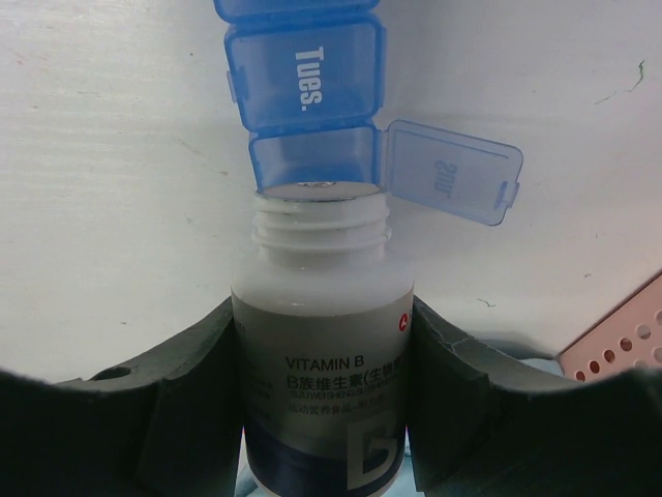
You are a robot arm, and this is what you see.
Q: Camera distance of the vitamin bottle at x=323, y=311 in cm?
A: 9.4 cm
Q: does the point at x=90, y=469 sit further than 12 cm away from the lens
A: no
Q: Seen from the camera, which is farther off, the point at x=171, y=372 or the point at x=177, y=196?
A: the point at x=177, y=196
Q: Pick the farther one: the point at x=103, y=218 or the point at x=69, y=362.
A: the point at x=69, y=362
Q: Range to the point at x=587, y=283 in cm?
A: 23.7 cm
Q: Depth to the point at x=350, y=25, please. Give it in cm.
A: 9.5 cm
